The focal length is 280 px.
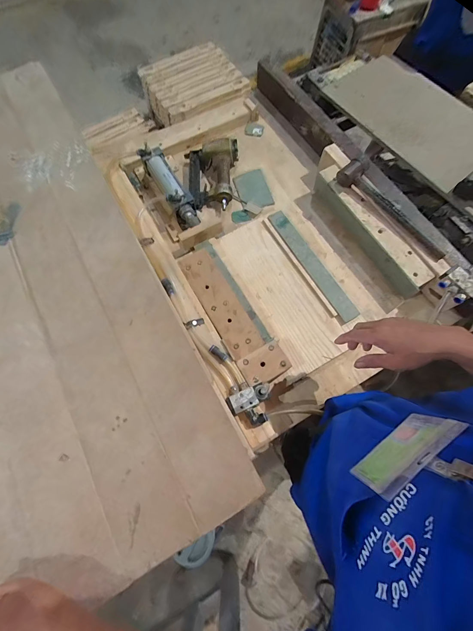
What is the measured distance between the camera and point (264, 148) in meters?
0.94

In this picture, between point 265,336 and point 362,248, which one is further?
point 362,248

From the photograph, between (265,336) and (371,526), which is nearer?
(371,526)

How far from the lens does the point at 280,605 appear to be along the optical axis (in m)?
1.21

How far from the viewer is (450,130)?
2.571 ft

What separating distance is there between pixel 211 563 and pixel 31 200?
1493 millimetres

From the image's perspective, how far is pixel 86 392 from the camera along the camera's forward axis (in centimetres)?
50.2

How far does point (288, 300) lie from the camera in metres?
0.71

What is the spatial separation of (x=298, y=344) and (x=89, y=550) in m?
0.53

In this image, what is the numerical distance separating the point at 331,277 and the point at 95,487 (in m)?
0.66

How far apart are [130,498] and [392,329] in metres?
0.50

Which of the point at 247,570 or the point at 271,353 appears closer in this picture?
the point at 271,353

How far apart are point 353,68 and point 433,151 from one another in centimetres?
33.6

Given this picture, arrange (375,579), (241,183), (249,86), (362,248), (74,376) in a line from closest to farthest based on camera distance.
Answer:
(375,579) < (74,376) < (362,248) < (241,183) < (249,86)

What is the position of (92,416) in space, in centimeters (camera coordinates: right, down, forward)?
(-25.2, 17.7, 48.8)

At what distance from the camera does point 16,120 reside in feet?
2.42

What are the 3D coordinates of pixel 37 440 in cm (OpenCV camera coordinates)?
(-34.1, 21.4, 47.6)

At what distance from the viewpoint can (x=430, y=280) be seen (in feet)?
2.18

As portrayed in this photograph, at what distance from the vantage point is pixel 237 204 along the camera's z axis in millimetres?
835

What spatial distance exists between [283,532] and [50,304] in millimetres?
1359

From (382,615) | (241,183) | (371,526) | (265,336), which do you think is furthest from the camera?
(241,183)

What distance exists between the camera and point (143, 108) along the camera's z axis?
7.379 feet

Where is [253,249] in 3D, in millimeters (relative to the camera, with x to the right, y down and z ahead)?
(47, -180, 757)
